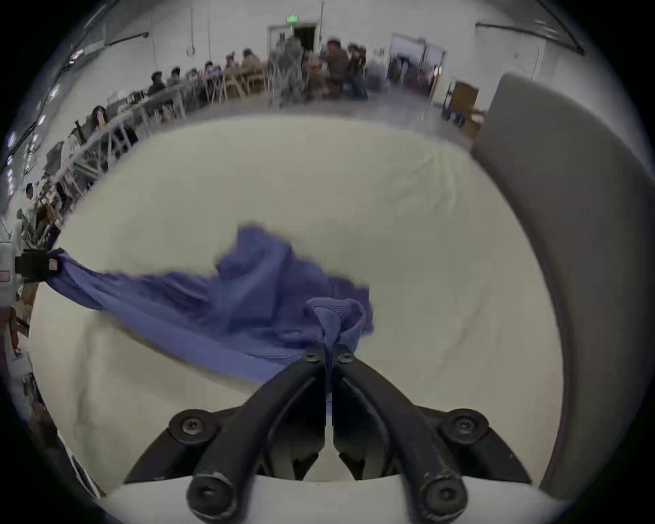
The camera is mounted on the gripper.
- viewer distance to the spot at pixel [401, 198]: 380mm
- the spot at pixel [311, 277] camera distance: 220mm
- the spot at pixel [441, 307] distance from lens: 252mm
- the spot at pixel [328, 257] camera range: 288mm
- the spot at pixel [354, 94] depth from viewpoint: 2910mm
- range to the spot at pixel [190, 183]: 383mm
